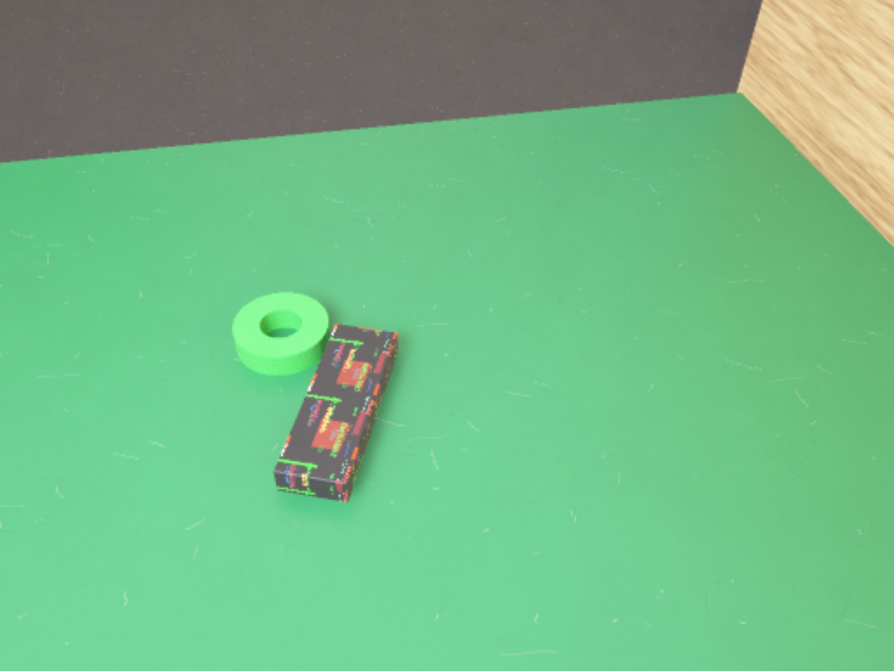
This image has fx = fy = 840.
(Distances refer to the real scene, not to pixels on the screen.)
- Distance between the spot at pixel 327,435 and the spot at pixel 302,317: 122 millimeters
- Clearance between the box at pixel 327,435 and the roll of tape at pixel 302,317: 5 millimeters
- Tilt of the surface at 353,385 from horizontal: 0 degrees
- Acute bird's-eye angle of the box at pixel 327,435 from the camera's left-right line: 79 degrees
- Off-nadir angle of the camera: 46 degrees
